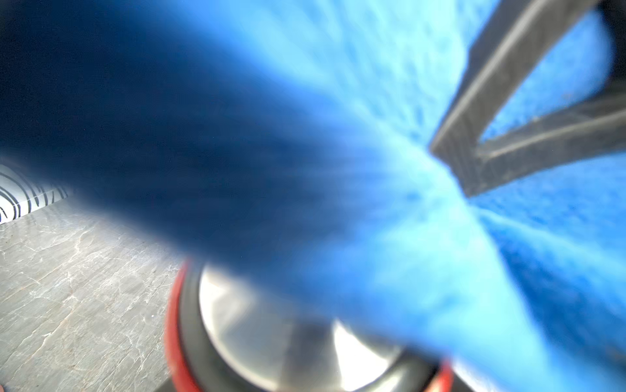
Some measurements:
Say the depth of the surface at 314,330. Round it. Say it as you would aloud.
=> Seven centimetres.
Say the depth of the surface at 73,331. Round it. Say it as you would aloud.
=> Twenty-five centimetres.
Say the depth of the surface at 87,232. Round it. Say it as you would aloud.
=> Thirty-five centimetres.
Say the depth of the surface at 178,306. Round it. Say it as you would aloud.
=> Seven centimetres.
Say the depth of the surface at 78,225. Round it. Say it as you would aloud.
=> Thirty-six centimetres.
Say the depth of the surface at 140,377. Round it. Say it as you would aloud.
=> Twenty-two centimetres.
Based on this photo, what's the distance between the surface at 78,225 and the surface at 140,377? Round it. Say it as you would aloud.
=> Twenty-nine centimetres.
